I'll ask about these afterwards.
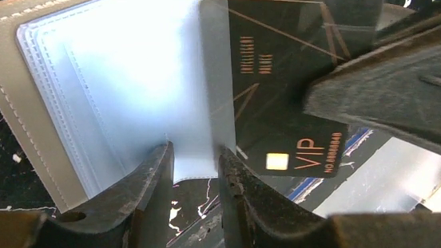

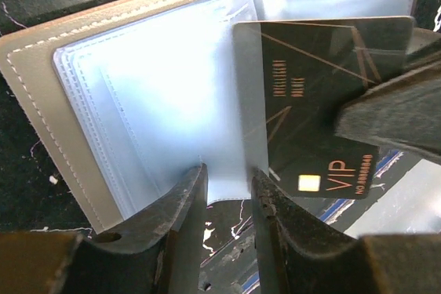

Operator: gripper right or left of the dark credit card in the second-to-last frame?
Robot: left
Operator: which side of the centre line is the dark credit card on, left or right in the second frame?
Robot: right
